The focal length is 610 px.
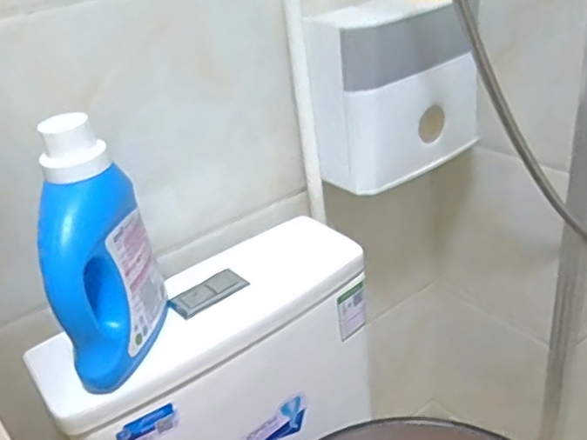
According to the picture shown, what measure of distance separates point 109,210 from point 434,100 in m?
0.431

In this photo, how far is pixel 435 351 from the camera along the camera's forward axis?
117.7 centimetres

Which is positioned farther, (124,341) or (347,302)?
(347,302)

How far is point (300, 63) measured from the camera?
734mm

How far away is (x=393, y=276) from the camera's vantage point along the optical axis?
3.826 ft

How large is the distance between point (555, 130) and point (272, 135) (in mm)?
390

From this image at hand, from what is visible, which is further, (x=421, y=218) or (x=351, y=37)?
(x=421, y=218)

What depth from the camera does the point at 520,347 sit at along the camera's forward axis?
3.323ft

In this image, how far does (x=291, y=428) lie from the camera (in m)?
0.711

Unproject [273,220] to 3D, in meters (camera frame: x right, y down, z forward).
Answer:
(-0.026, 0.001, 0.815)

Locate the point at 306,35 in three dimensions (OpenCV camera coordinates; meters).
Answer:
(0.015, -0.216, 0.708)

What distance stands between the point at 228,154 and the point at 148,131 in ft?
0.351

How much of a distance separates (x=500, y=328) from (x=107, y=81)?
2.468 feet

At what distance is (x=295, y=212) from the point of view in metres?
0.824

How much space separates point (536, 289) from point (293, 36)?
539mm

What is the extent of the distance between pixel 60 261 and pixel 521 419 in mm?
882

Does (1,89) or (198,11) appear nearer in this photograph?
(1,89)

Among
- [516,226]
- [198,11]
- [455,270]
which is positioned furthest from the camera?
[455,270]

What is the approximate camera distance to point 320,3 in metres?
0.770

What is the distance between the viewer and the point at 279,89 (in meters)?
0.750

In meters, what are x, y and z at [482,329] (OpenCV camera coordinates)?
(0.334, 0.193, 1.069)

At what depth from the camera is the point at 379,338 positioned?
121.7 centimetres

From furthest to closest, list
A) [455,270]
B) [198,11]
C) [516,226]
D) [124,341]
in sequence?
[455,270] → [516,226] → [198,11] → [124,341]
